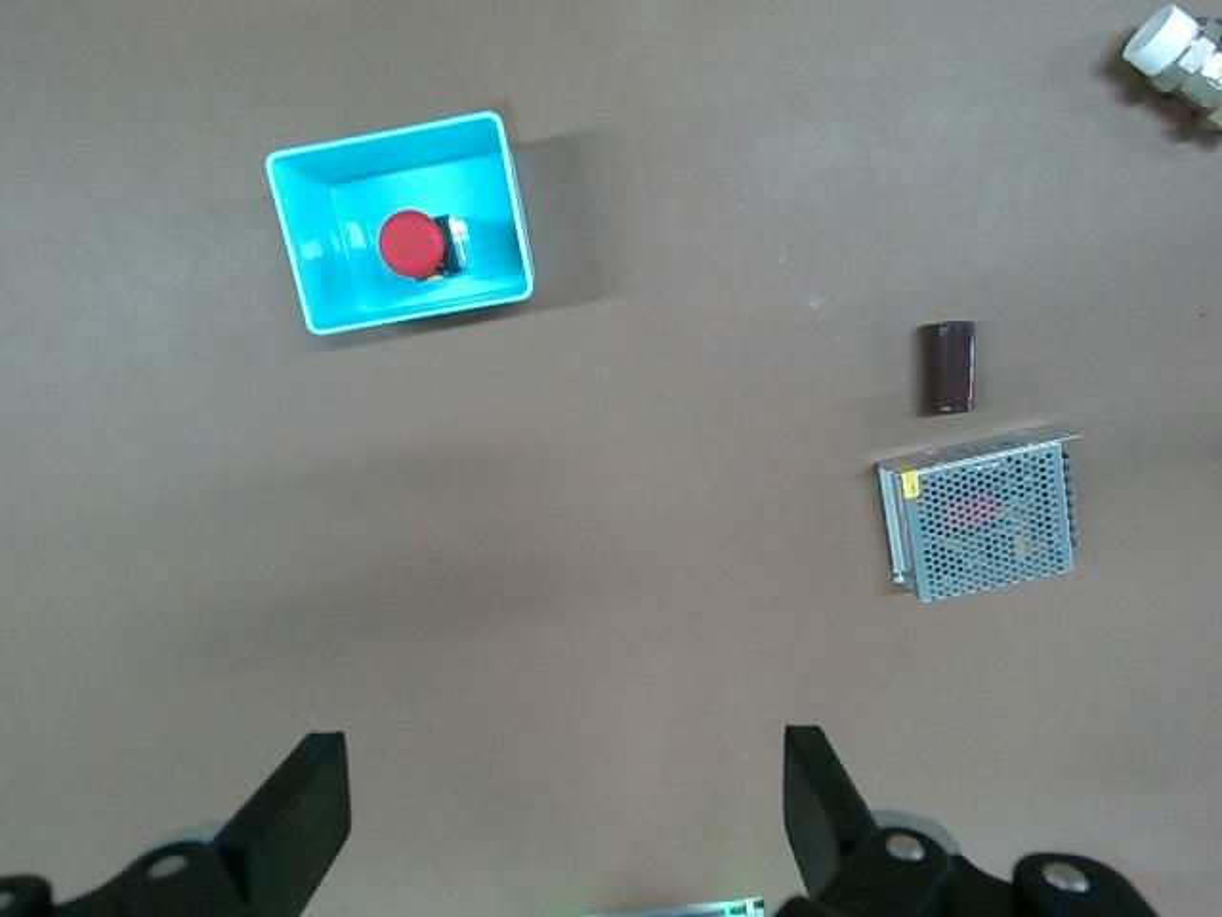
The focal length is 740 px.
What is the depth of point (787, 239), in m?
0.503
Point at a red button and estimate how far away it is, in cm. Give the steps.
Location: (413, 239)
Edge pixels: (412, 211), (412, 276)
Apparent size = 276 - 211 = 65 px
Physical size ≈ 3.7 cm
Depth = focal length * physical size / apparent size = 740 * 3.7 / 65 = 42.1 cm
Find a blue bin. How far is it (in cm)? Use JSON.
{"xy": [337, 190], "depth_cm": 49.8}
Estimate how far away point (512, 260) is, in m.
0.508
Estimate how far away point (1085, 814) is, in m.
0.607
